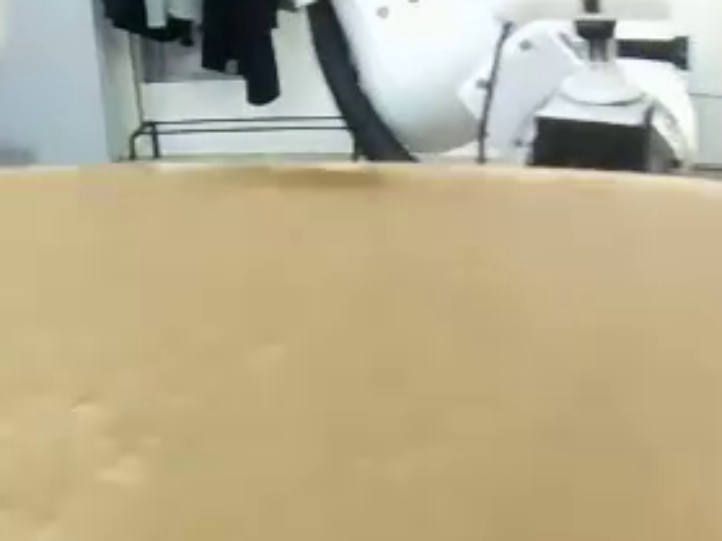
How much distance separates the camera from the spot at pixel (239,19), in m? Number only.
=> 3.727
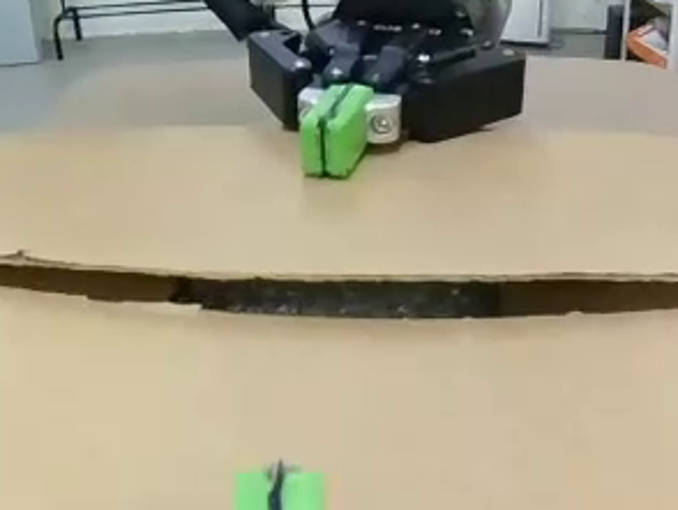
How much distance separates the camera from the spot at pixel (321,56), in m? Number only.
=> 0.347
